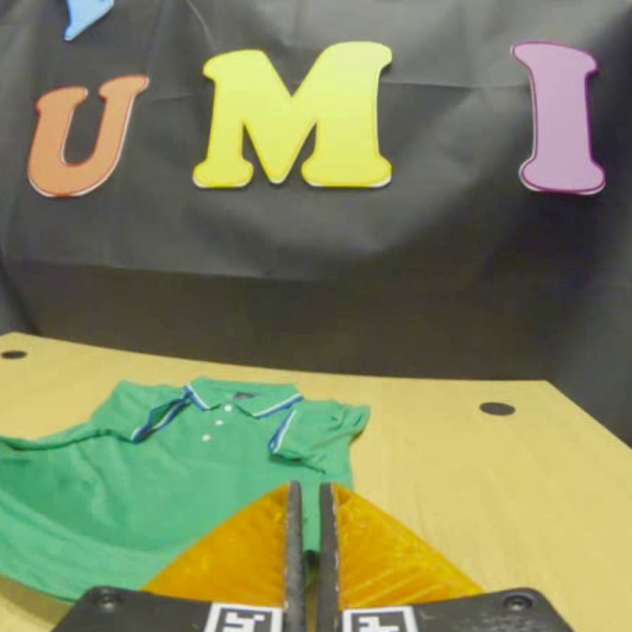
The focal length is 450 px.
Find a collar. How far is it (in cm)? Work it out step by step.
Location: (262, 399)
Endpoints: (185, 393), (298, 402)
Span in the image = √((298 - 185)² + (402 - 393)²) = 113 px
True span ≈ 16.1 cm
Depth = focal length × true span / span in the image = 450 × 16.1 / 113 = 64.1 cm
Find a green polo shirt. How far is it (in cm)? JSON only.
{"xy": [76, 507], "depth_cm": 31.0}
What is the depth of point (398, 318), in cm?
73.6
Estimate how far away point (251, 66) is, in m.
0.751
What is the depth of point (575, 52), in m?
0.575
